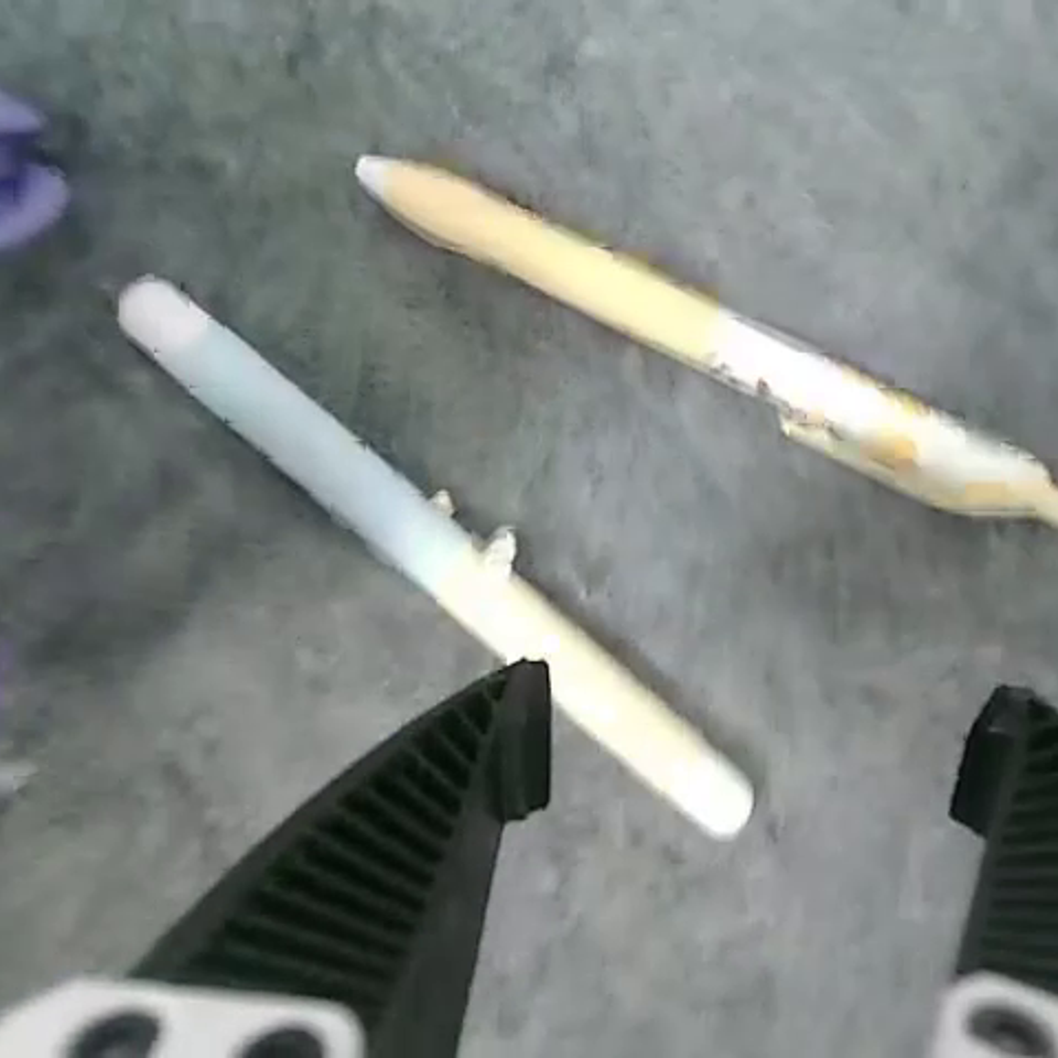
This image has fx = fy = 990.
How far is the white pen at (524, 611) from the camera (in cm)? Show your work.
Real span ~ 15.1 cm
Endpoints: (137, 280), (752, 806)
Span in pixels = sqrt((752 - 137)**2 + (806 - 280)**2) = 809 px
Depth = focal length * real span / span in pixels = 990 * 15.1 / 809 = 18.5 cm
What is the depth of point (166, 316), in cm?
18.1
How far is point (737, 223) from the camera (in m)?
0.191
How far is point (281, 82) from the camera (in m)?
0.186
